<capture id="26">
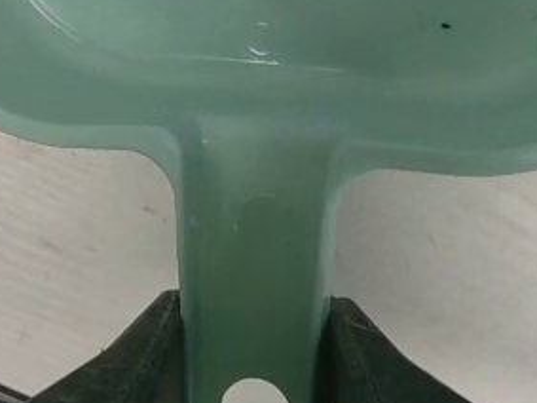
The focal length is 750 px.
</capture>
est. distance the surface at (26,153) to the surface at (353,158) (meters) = 0.076
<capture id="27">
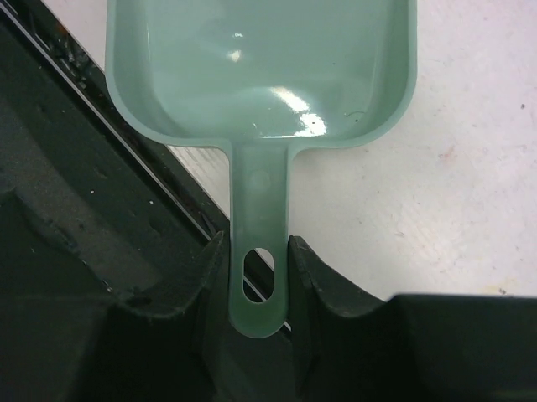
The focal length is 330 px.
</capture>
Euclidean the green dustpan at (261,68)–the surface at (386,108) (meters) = 0.065
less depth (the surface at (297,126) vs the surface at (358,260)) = surface at (297,126)
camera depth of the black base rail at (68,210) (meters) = 0.192
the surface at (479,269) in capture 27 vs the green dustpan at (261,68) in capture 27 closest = green dustpan at (261,68) in capture 27
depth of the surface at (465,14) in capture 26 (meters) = 0.151
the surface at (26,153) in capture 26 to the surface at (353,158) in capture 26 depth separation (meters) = 0.031
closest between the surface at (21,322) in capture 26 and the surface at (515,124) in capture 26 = surface at (515,124) in capture 26
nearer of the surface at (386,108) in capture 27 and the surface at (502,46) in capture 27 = surface at (386,108) in capture 27
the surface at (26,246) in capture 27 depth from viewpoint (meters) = 0.196
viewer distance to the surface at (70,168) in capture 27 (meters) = 0.188
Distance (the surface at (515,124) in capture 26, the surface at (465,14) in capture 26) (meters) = 0.025
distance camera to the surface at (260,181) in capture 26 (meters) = 0.129
